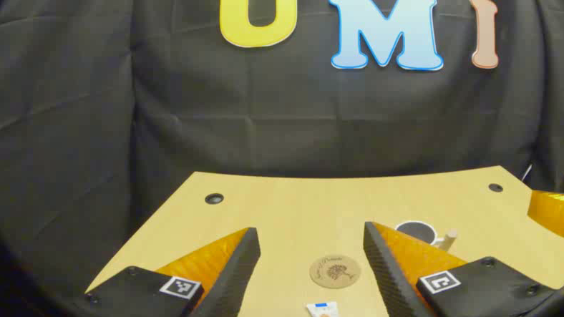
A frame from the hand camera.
| depth reading for the round cork coaster near (335, 271) (mm) | 394 |
| depth reading for the wooden desktop near (293, 220) (mm) | 550 |
| depth reading for the surface at (142, 124) (mm) | 970 |
| depth reading for the cup near (419, 232) (mm) | 372 |
| depth reading for the surface at (439, 134) (mm) | 683 |
